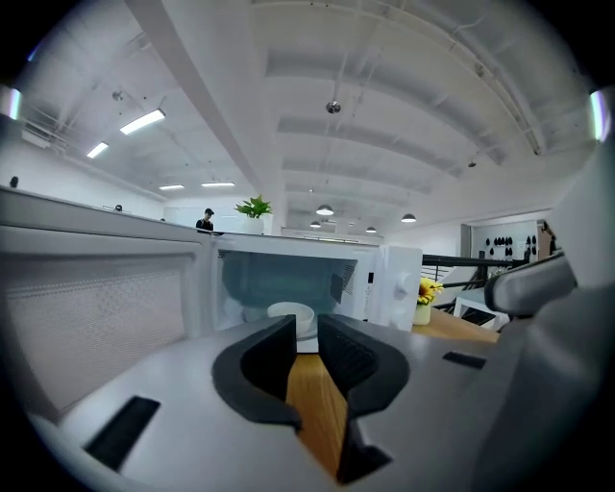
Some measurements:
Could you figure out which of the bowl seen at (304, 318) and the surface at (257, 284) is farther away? The surface at (257, 284)
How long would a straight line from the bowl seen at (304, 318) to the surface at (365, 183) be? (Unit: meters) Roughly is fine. 4.93 meters
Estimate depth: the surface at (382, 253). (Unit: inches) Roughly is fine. 11 inches
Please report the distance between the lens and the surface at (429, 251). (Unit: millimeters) 4538 millimeters
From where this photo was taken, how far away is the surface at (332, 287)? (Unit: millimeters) 462 millimeters
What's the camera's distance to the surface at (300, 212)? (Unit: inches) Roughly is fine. 243 inches
